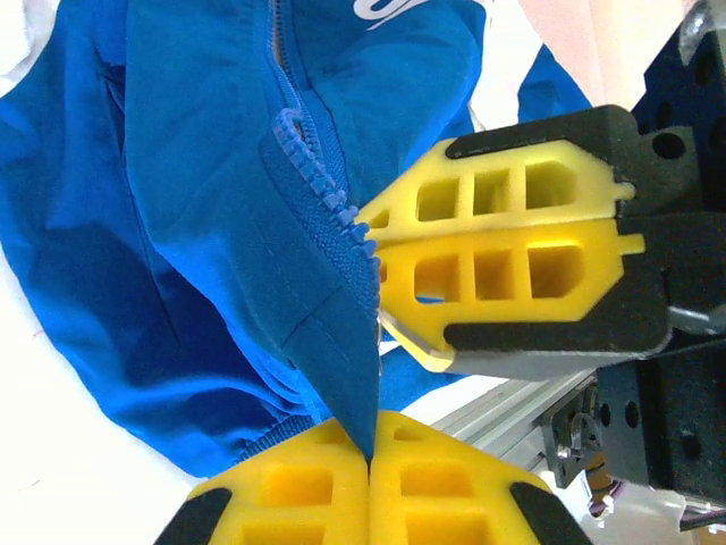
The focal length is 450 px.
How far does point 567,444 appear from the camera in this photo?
41.7cm

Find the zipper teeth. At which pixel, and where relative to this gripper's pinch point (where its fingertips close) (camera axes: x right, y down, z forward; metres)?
(330, 192), offset (-0.008, -0.049, -0.012)

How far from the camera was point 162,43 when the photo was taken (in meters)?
0.16

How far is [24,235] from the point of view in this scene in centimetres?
15.6

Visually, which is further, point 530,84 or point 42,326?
point 530,84

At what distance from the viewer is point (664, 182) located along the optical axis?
90 millimetres

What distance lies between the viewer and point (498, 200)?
105 millimetres

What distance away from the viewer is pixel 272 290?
0.09 m

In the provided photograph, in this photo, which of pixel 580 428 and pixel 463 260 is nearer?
pixel 463 260

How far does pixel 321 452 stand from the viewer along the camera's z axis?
0.244 feet

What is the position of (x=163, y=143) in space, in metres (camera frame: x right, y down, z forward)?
(-0.067, -0.043, 0.149)

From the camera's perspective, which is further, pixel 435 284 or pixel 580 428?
pixel 580 428

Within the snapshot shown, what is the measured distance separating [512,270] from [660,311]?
27mm

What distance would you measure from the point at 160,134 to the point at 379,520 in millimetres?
140

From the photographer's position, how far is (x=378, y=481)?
6.6cm

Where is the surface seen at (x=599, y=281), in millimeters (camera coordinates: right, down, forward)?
(45, 2, 85)

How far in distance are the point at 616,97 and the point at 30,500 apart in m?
0.81
